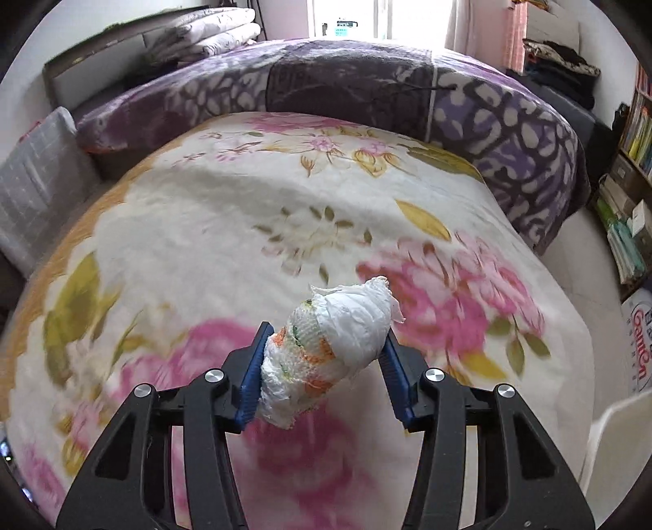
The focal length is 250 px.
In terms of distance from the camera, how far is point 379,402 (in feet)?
0.377

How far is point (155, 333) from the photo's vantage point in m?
0.139

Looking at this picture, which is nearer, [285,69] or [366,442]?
[366,442]

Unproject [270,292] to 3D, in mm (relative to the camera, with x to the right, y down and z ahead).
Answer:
(-35, 16, 156)

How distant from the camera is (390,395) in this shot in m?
0.083

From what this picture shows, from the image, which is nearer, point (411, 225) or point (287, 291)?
point (287, 291)

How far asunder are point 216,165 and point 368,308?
8.84 inches

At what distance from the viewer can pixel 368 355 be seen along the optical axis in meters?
0.091

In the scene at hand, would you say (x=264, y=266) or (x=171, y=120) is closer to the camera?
(x=264, y=266)

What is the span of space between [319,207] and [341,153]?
8.9 centimetres

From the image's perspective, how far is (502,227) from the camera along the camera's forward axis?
0.198 metres

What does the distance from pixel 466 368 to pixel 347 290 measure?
0.289 feet

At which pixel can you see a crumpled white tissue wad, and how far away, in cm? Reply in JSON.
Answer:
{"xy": [326, 351], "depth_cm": 8.8}

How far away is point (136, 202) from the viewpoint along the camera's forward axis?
227 mm

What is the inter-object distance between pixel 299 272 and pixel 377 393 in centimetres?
8.9

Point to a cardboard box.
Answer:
[642, 347]

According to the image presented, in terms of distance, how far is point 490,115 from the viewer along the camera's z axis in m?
0.246

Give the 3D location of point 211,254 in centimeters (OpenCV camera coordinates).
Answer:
(-8.7, -0.9, 17.6)

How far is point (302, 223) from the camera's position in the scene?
0.606 feet
